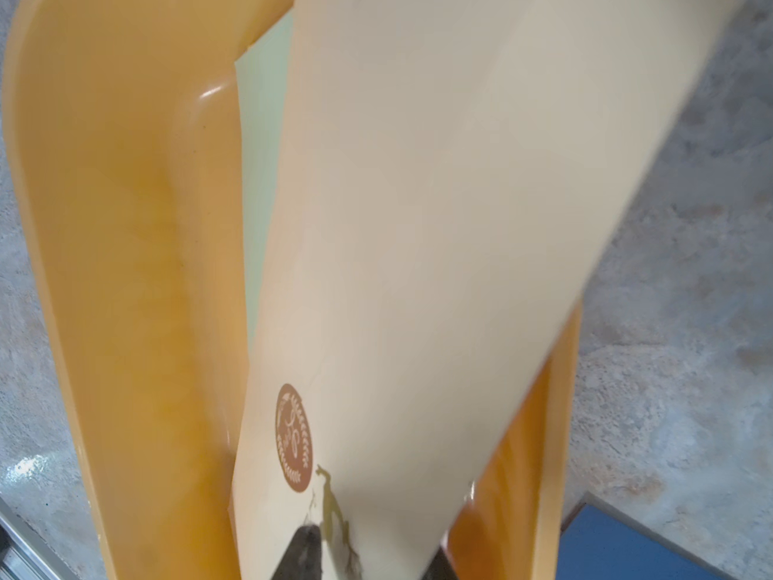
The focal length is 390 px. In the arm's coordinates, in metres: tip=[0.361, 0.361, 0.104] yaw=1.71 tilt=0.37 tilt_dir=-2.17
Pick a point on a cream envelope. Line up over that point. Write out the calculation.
Cream envelope: at (492, 73)
Going straight down, the gripper lands at: (362, 540)
Offset right in the image ≈ 0.024 m
Offset up in the image ≈ 0.089 m
Image right, in the arm's axes = (cos(yaw), sin(yaw)) = (cos(1.71), sin(1.71)) = (-0.139, 0.990)
Image up, in the arm's axes = (-sin(yaw), cos(yaw)) = (-0.990, -0.139)
Move = offset right × image right + offset up × image up = 0.024 × (-0.139, 0.990) + 0.089 × (-0.990, -0.139) = (-0.091, 0.011) m
Goal = tip + move = (0.361, 0.361) + (-0.091, 0.011) = (0.270, 0.372) m
Length of the move = √((-0.091)² + 0.011²) = 0.092 m
Lined up to begin with (within 0.02 m)? 0.092 ≥ 0.02, so no
